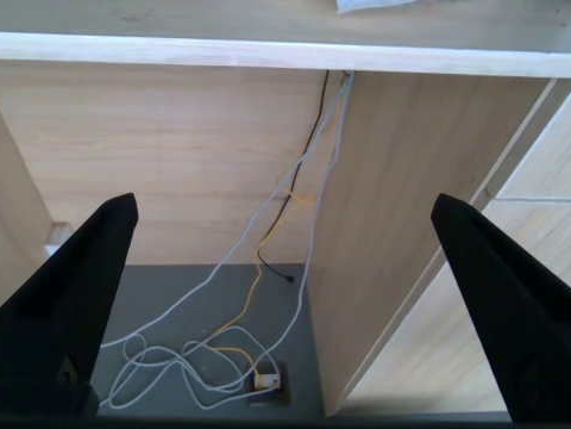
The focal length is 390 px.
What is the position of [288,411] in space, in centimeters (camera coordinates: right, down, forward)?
(0.7, 49.7, 100.4)

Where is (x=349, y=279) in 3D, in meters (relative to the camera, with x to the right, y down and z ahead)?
(0.130, 0.135, 0.833)

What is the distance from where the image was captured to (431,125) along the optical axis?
526mm

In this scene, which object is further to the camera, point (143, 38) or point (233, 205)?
point (233, 205)

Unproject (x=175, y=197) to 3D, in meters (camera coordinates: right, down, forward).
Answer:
(-0.287, -0.043, 1.028)

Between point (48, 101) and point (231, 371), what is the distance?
77.6 cm

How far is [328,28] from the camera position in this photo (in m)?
0.27

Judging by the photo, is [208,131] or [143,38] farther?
[208,131]

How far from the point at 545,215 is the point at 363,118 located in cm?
40.8

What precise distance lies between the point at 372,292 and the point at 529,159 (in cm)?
40.2

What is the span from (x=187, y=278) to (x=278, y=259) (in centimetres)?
28.6

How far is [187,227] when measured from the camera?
111.2 centimetres

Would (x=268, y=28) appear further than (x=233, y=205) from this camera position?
No

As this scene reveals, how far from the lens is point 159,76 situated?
0.80 m

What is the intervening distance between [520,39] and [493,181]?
0.16 metres

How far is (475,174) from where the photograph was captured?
0.43 metres

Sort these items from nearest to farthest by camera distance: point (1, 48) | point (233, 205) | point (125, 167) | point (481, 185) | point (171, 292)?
point (1, 48), point (481, 185), point (125, 167), point (233, 205), point (171, 292)

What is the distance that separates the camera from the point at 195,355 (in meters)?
1.06

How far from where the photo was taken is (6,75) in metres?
0.77

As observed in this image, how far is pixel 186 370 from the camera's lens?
1033 millimetres

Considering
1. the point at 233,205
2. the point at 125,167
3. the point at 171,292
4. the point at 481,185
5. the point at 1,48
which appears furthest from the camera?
the point at 171,292

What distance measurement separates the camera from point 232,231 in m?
1.14

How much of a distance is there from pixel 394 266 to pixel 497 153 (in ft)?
0.88
